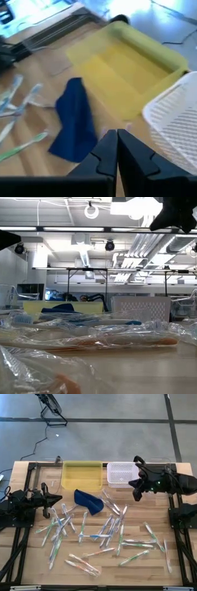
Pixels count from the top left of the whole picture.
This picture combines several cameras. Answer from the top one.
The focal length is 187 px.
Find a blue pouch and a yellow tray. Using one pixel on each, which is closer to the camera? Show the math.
Blue pouch: at (73, 128), depth ≈ 39.7 cm
Yellow tray: at (127, 69), depth ≈ 50.3 cm
Comparison: 39.7 < 50.3
Answer: blue pouch
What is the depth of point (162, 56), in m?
0.47
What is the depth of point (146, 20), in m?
2.10
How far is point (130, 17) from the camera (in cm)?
219.6
